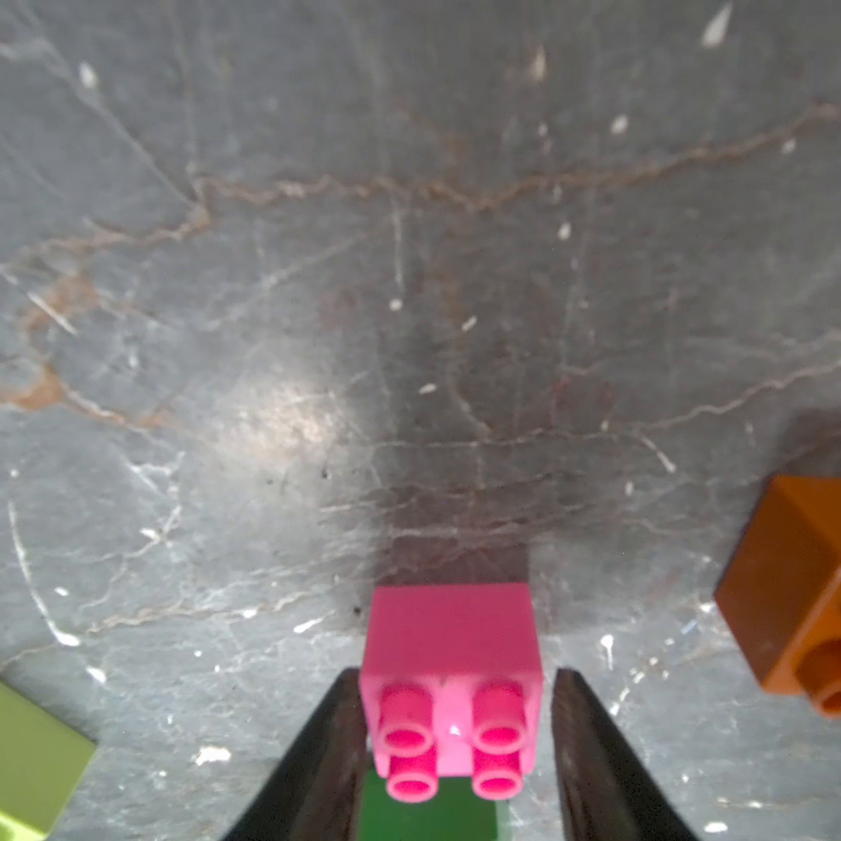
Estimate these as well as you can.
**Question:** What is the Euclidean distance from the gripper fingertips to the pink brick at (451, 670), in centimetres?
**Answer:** 1.8

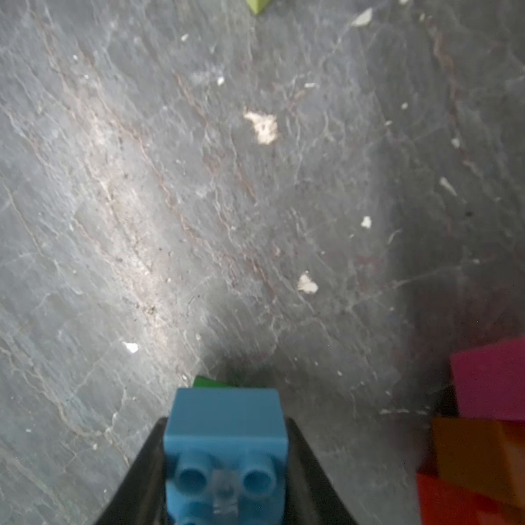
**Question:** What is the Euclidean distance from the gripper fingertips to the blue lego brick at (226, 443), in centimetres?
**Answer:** 2.2

